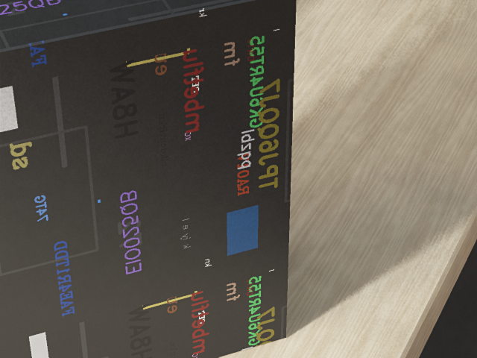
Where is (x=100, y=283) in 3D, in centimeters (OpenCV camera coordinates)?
(-6.2, 4.7, 56.5)

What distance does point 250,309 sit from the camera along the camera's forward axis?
0.61 m

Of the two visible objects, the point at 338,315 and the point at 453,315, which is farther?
the point at 453,315

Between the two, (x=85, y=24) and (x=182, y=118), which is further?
(x=182, y=118)

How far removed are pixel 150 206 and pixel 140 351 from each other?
0.285 ft

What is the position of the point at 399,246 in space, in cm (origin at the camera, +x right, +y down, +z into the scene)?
(8.8, 3.7, 69.1)

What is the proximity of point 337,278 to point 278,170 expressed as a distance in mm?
124

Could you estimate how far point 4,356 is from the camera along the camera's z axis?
1.864ft

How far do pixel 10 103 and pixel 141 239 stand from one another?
0.325 ft

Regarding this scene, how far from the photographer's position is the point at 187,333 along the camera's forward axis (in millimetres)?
605

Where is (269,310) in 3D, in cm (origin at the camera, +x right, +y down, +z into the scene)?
(1.5, 6.5, 61.8)

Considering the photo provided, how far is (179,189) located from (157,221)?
0.02 metres

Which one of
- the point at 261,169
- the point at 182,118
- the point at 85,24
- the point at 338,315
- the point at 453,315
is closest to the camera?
the point at 85,24

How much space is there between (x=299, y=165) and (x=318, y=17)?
0.17 metres

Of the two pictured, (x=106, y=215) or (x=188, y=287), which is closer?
(x=106, y=215)

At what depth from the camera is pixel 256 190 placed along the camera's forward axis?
0.57m

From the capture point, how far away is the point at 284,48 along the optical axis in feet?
1.73

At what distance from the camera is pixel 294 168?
0.75 m

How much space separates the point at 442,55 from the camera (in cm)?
84.4

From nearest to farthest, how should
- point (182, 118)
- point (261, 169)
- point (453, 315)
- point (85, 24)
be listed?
point (85, 24) < point (182, 118) < point (261, 169) < point (453, 315)

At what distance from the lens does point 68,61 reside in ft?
1.61

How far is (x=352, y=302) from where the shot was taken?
656 millimetres

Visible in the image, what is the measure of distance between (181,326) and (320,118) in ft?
0.75
